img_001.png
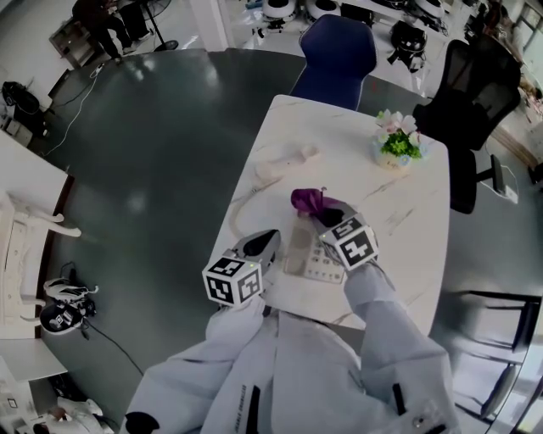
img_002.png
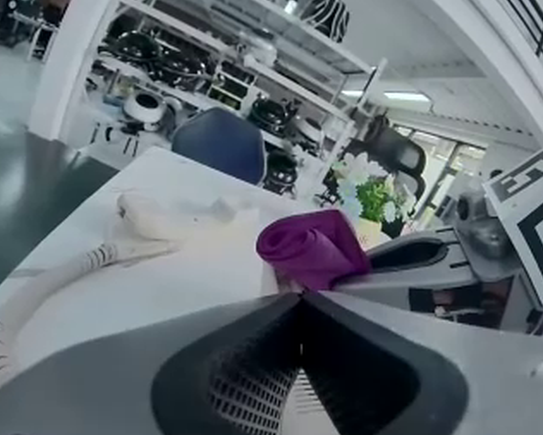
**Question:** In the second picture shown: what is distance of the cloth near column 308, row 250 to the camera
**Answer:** Around 0.194 m

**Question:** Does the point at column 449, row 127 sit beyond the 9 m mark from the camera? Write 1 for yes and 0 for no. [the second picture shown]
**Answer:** 0

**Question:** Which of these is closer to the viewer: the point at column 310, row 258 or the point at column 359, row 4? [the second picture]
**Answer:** The point at column 310, row 258

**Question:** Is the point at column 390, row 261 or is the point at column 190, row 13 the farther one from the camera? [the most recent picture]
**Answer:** The point at column 190, row 13

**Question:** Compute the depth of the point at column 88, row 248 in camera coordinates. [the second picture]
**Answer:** Around 0.224 m

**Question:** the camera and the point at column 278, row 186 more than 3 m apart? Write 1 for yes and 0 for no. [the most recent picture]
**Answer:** 0

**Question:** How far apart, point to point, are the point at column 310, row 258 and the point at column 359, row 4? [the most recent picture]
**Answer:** Around 3.199 m

